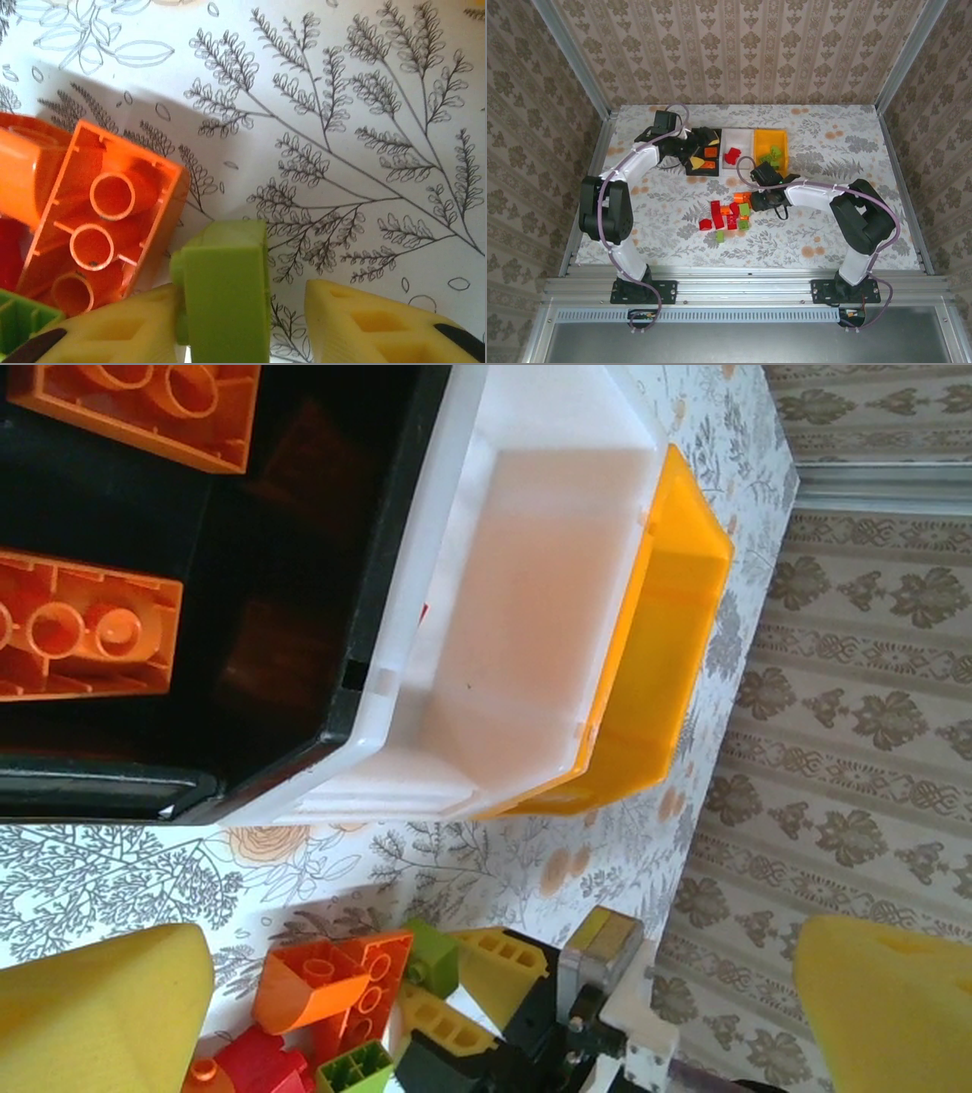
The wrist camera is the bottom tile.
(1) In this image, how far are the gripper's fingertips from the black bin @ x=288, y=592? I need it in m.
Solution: Something like 0.102 m.
